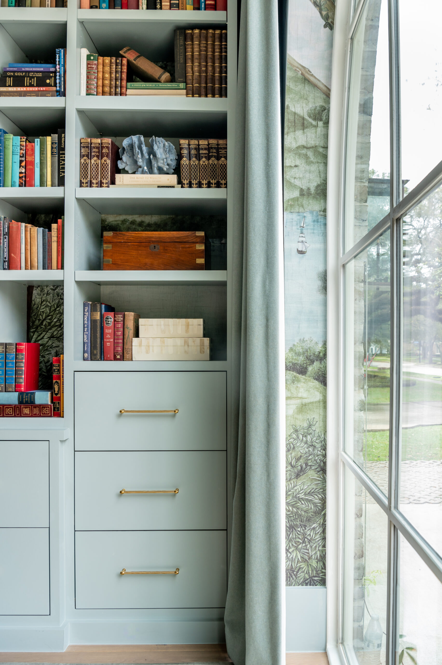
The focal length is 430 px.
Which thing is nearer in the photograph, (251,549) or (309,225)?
(251,549)

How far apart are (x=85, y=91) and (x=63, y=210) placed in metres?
0.51

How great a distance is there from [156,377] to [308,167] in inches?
39.6

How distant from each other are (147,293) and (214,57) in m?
0.98

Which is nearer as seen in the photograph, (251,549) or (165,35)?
(251,549)

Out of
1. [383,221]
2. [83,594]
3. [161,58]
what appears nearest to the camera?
[383,221]

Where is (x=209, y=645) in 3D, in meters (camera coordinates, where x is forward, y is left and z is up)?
(1.63, 0.04, -1.18)

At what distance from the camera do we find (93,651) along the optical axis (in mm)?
1592

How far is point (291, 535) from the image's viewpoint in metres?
1.66

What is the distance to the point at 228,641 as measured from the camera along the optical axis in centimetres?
151

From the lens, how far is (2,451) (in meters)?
1.61

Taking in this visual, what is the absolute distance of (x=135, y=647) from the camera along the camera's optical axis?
1.62m

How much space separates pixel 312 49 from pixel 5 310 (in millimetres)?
1594

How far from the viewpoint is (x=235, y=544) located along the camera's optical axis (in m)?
1.47

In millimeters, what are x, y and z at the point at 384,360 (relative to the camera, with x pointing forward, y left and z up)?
(1096, -415, -72)

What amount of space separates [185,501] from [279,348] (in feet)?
2.43

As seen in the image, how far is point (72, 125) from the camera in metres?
1.66

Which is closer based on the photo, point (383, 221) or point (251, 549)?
point (383, 221)

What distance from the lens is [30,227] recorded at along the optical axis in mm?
1703

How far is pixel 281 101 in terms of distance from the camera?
1519 millimetres

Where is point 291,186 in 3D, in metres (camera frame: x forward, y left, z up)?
(1.69, -0.28, 0.57)

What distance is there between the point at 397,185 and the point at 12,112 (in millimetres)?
1544

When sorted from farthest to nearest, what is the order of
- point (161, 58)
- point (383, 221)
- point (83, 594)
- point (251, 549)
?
point (161, 58) > point (83, 594) > point (251, 549) > point (383, 221)
